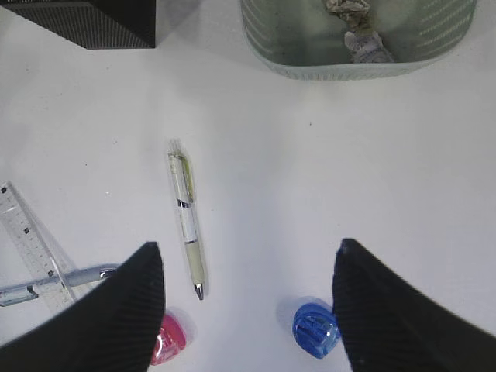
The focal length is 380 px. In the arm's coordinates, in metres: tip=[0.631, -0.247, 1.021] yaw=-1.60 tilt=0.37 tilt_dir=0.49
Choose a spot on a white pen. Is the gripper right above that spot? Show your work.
White pen: at (180, 167)
Spot straight below the gripper: (288, 172)
Error right in the image ≈ -0.099 m
Error up in the image ≈ 0.004 m
Image right, in the arm's axes = (cos(yaw), sin(yaw)) = (cos(-1.60), sin(-1.60)) = (-0.029, -1.000)
Image up, in the arm's axes = (-sin(yaw), cos(yaw)) = (1.000, -0.029)
Move = error right * image right + error up * image up = -0.099 * (-0.029, -1.000) + 0.004 * (1.000, -0.029) = (0.007, 0.099) m
New position = tip + move = (0.631, -0.247) + (0.007, 0.099) = (0.638, -0.148) m
Distance to move = sqrt(0.007^2 + 0.099^2) = 0.099 m
Lined up (within 0.02 m)? 0.099 >= 0.02, so no
